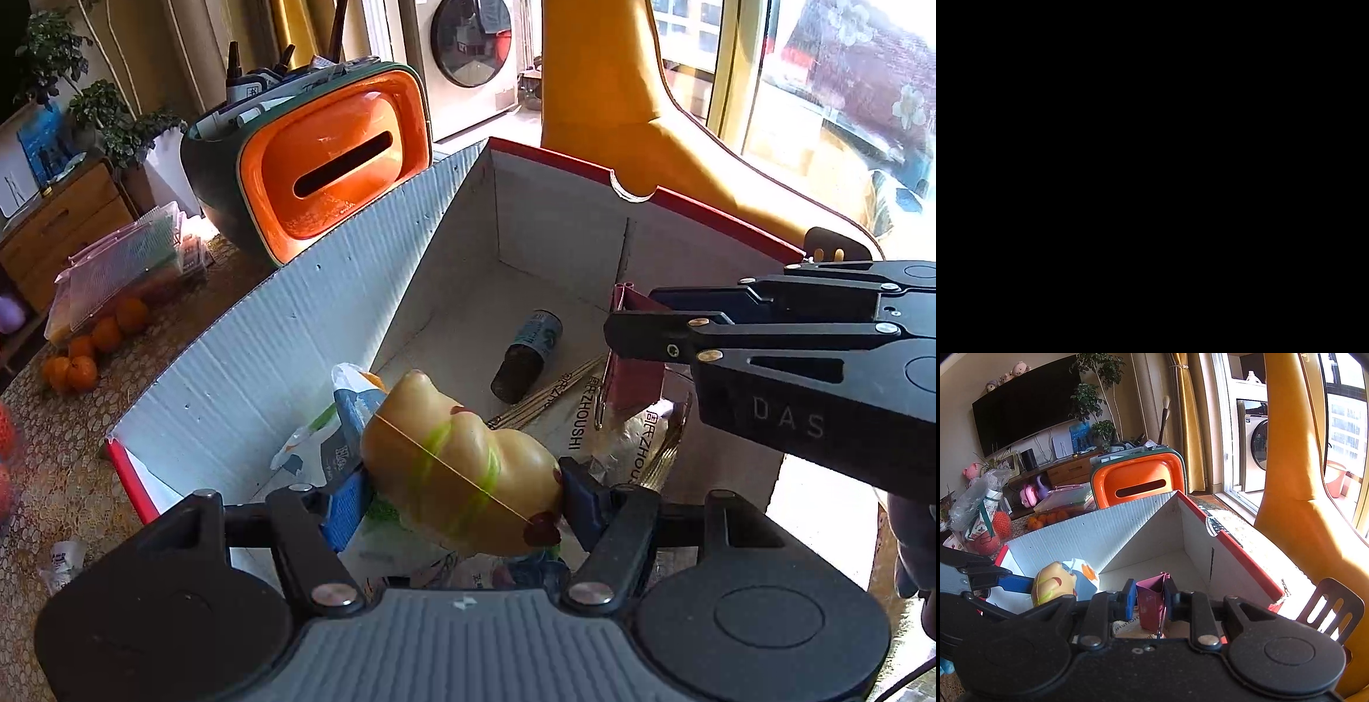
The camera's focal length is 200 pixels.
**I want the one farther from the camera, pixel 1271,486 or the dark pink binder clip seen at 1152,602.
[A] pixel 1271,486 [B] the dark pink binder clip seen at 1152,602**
[A] pixel 1271,486

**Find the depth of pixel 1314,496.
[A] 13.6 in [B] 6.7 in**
[A] 13.6 in

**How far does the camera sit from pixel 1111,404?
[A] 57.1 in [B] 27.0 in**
[A] 57.1 in

